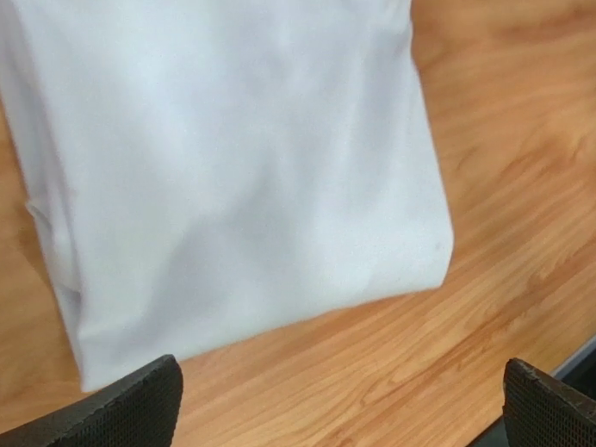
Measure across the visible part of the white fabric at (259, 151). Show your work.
Physical size ~ 21.2 cm
Edge pixels: (27, 189), (426, 124)
Size in the image = sqrt((426 - 27)**2 + (189 - 124)**2) = 404 px
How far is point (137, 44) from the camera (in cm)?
24.7
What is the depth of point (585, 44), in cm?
47.6
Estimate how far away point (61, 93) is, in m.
0.223
